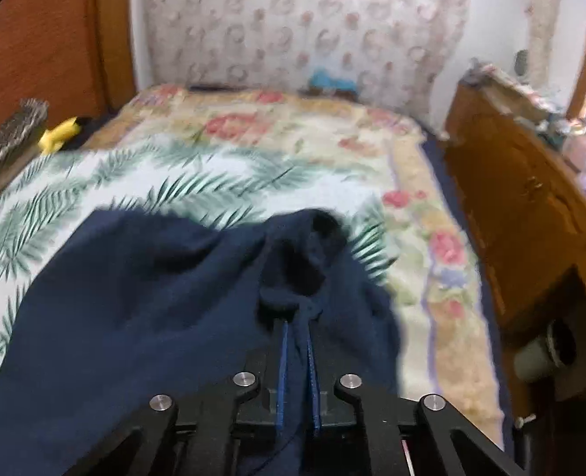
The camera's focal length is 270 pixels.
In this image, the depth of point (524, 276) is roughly 0.782 m.
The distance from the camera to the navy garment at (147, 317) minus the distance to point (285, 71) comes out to -1.500 m.
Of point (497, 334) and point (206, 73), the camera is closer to point (497, 334).
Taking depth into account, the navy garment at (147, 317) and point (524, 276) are 1.206 m apart.
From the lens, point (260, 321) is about 0.129 m away.
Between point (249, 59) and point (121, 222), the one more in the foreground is point (121, 222).
